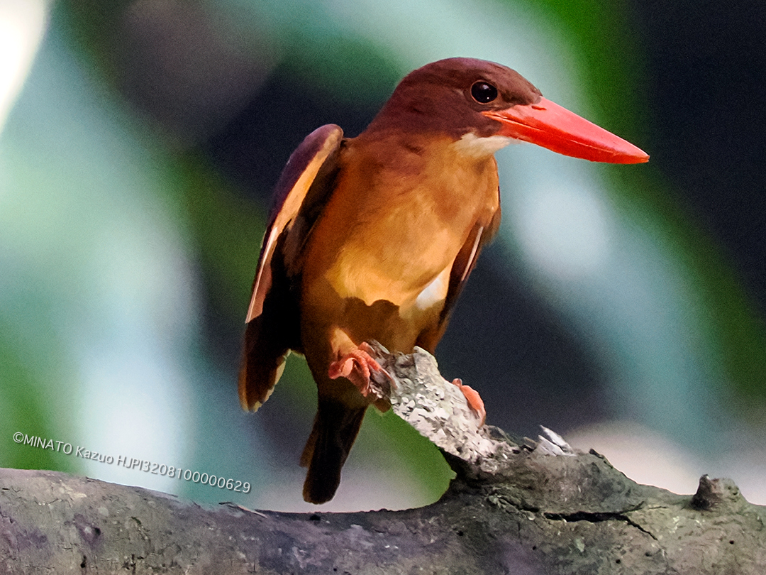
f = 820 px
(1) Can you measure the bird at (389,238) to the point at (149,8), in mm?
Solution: 113 mm
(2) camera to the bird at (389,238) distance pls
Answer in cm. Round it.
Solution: 26 cm
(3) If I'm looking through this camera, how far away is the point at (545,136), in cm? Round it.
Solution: 26 cm
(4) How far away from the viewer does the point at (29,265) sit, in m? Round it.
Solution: 0.27 m
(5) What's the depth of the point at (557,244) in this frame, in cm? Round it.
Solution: 29 cm
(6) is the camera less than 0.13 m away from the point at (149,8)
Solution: no
